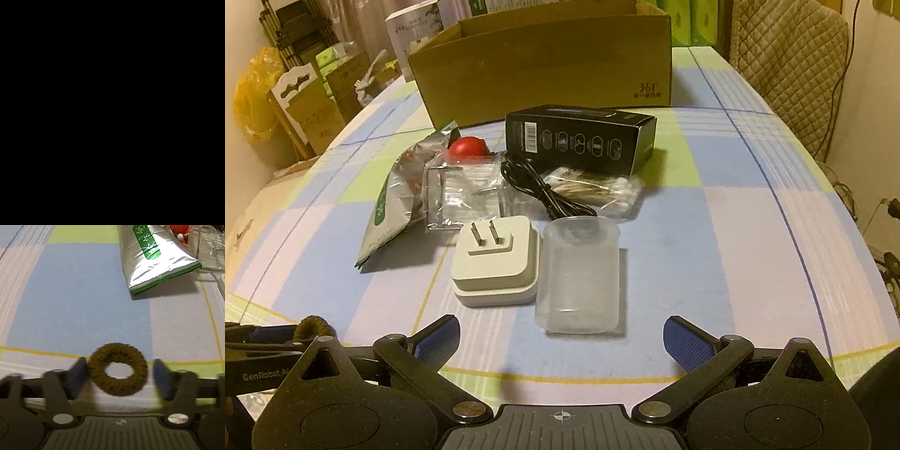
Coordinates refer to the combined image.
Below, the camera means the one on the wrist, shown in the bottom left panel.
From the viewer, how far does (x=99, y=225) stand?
286 millimetres

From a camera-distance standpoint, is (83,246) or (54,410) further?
(83,246)

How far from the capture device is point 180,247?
0.641 ft

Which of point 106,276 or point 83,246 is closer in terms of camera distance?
point 106,276

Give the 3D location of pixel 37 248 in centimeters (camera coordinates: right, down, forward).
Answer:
(-11.5, -13.0, 25.9)

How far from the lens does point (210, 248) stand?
0.209 m

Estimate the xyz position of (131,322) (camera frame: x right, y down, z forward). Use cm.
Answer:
(1.9, -1.5, 19.6)

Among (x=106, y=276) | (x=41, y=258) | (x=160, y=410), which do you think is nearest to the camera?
(x=160, y=410)

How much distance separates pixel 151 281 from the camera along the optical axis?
0.198m

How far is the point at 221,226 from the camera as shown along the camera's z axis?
23.4cm

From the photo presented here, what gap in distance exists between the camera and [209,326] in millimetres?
192

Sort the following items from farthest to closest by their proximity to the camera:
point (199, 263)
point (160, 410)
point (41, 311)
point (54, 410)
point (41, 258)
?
point (41, 258)
point (41, 311)
point (199, 263)
point (160, 410)
point (54, 410)

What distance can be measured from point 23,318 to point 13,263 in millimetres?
105

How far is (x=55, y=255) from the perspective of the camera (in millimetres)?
249

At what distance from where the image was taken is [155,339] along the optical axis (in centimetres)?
18.7

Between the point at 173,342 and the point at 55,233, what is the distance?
0.250 metres

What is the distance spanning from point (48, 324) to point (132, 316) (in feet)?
0.287

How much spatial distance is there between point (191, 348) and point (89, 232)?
0.231 meters

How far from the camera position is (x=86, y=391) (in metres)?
0.163

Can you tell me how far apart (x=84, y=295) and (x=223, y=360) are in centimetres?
16.4

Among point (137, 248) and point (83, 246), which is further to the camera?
point (83, 246)

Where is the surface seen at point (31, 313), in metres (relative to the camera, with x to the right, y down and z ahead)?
(-0.089, -0.024, 0.202)

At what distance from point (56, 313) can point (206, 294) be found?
0.569ft
